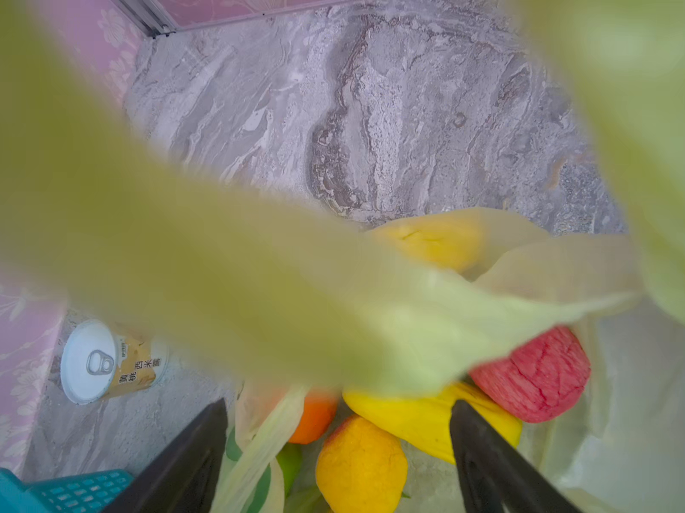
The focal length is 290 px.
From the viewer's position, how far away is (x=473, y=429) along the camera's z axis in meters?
0.08

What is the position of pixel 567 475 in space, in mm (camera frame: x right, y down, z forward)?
(160, 145, 209)

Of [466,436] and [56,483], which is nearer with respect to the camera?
[466,436]

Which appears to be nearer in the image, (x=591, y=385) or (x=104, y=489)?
(x=591, y=385)

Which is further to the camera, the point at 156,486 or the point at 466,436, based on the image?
the point at 466,436

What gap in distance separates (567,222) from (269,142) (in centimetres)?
30.3

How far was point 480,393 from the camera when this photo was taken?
0.20m

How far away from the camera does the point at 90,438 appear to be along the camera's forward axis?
0.34 meters

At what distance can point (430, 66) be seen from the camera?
293mm

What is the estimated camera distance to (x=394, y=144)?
0.29 metres

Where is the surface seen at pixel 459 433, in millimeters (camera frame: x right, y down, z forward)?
(35, 50, 89)

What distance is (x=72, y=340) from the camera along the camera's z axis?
29.1 centimetres

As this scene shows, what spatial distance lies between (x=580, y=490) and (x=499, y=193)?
0.693ft

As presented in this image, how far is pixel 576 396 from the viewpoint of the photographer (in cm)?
17.5

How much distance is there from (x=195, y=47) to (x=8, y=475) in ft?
1.58

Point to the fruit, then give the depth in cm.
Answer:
(415, 422), 19.2 cm

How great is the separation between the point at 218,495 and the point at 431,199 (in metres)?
0.25

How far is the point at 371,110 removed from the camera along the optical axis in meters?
0.30
